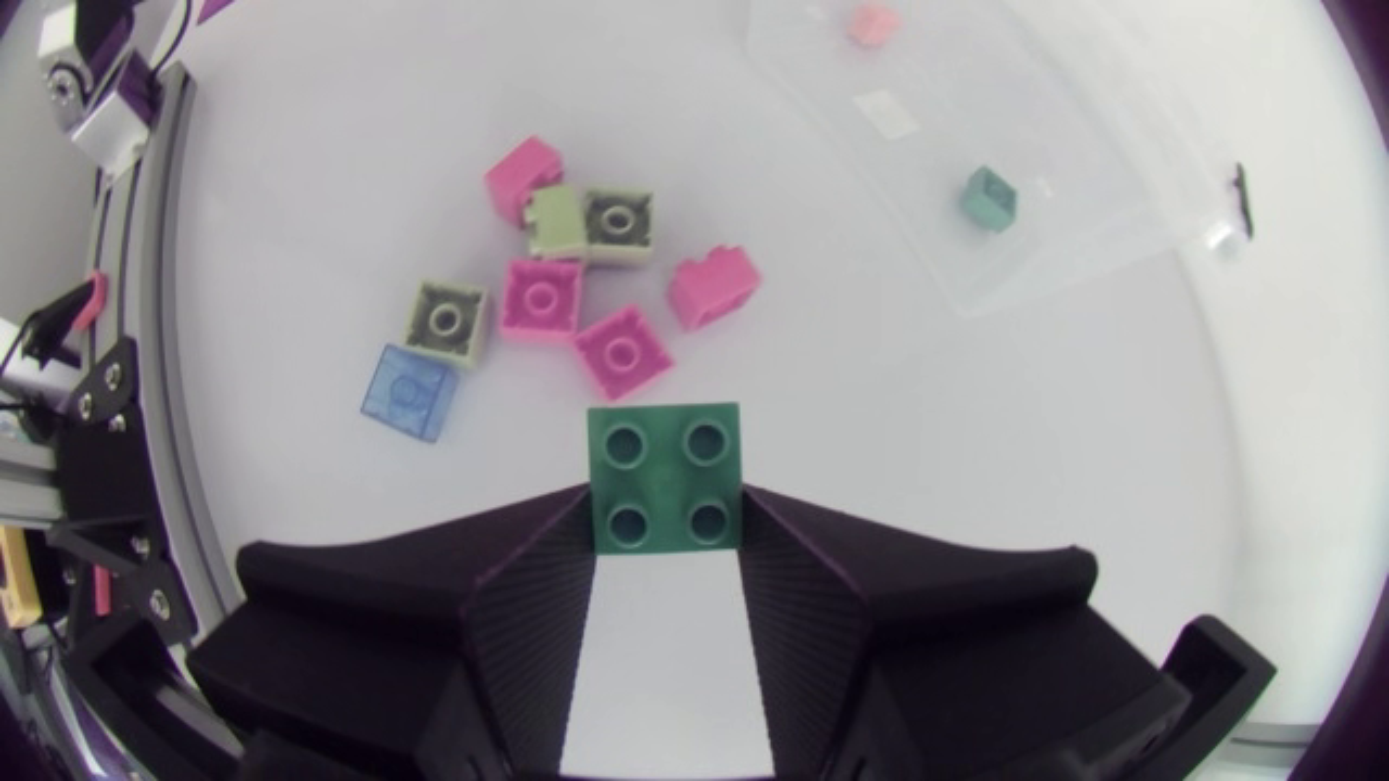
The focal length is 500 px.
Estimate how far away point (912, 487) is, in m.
0.222
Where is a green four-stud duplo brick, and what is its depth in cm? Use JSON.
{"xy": [665, 482], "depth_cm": 9.4}
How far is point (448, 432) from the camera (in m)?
0.197
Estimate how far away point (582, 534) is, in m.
0.086
